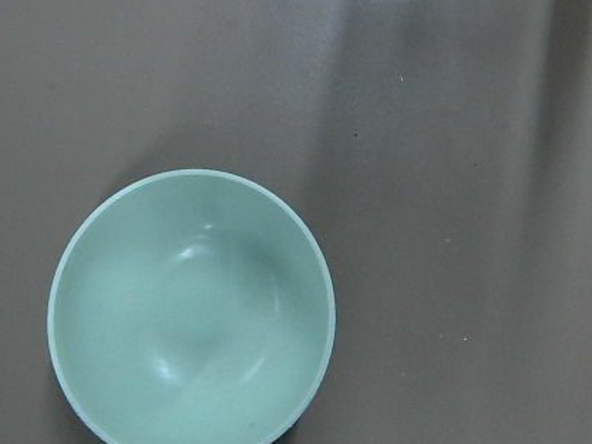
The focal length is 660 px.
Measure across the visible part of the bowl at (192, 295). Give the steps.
Real span ≈ 13.4 cm
Opposite edges: (49, 318), (333, 318)
Span in pixels = 333 - 49 = 284 px
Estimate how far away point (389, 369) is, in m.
0.352
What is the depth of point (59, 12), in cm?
40.9
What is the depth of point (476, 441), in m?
0.341
